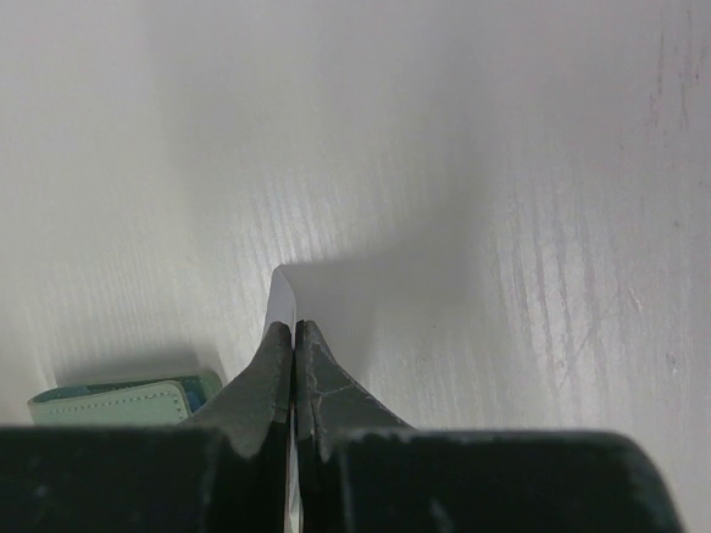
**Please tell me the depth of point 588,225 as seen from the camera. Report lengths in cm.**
15cm

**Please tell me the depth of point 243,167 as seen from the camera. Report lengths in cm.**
17cm

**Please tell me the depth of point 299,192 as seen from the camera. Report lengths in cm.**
17cm

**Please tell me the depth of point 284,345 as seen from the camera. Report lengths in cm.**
12cm

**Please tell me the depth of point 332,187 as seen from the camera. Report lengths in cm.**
16cm

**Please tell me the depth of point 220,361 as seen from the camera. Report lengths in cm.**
19cm

